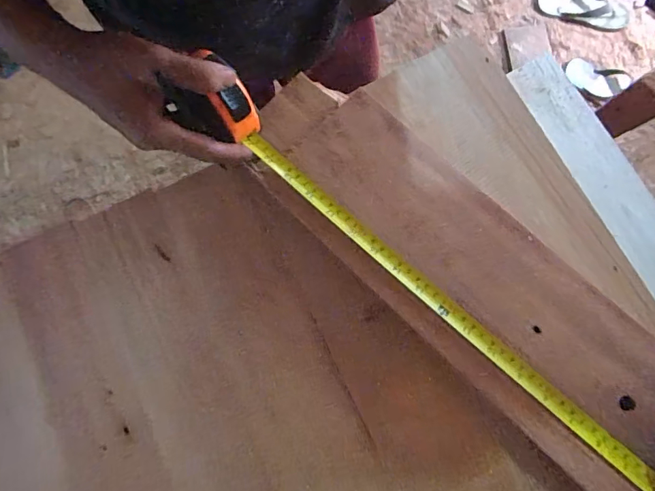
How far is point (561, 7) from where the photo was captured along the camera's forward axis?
1.180m

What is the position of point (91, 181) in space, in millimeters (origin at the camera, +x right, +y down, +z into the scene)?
(-663, -186, 1281)

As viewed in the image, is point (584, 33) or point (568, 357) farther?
point (584, 33)

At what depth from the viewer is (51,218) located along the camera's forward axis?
127.1 cm

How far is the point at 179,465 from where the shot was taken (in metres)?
0.414

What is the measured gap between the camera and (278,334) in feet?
1.401

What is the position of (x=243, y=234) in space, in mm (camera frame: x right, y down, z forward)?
(-81, -12, 441)

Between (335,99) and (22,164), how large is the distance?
1.265m

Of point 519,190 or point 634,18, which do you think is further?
point 634,18

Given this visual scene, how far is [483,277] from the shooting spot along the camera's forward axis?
1.267 feet

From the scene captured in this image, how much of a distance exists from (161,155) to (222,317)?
930 mm

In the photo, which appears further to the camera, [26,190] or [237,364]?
[26,190]

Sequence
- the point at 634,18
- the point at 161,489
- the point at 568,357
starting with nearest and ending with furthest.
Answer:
the point at 568,357 < the point at 161,489 < the point at 634,18

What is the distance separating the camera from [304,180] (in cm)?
40.0

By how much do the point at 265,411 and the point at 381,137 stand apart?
269mm

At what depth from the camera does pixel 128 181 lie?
125.4 centimetres

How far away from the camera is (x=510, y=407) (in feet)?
1.213

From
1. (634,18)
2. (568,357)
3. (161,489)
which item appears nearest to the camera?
(568,357)

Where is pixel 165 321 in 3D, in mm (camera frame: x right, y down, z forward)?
(-151, 70, 437)

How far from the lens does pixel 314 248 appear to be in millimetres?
430

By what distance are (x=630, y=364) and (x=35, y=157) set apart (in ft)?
4.907

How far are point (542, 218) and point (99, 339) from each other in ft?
1.425

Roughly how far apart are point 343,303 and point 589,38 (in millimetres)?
1237
